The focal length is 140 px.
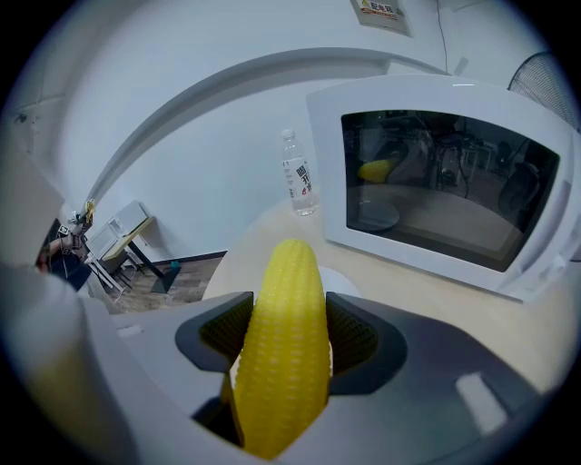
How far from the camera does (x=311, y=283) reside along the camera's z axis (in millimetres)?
85

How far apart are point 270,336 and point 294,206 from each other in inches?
13.91

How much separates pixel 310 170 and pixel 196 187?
0.964m

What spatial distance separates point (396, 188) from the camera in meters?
0.142

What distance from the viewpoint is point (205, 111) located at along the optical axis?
70.0 centimetres

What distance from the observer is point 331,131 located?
148mm

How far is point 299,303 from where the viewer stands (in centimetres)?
7.2

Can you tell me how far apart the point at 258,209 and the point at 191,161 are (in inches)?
27.38

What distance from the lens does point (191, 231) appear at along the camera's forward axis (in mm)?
1277

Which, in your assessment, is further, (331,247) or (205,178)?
(205,178)

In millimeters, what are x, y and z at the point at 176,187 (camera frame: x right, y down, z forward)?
(-1039, -367, 1004)

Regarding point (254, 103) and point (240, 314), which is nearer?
point (240, 314)

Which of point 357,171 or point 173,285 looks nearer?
point 357,171

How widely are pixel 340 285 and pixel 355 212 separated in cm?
11.4

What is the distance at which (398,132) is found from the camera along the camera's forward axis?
103 millimetres

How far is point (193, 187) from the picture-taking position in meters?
1.020

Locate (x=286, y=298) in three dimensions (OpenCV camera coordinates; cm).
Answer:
(-0.3, 4.1, 7.5)
